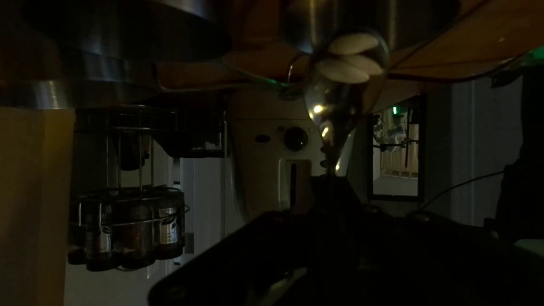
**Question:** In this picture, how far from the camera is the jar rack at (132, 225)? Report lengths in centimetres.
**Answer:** The depth is 41.4 cm.

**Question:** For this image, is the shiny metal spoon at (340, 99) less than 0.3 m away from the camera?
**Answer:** Yes

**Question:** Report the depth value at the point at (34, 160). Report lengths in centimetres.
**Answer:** The point at (34, 160) sits about 27.5 cm away.

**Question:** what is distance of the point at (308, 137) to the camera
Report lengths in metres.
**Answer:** The depth is 0.322 m.

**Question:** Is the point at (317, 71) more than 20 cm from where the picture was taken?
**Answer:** No

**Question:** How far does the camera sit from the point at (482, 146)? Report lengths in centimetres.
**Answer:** It's roughly 194.4 cm from the lens.

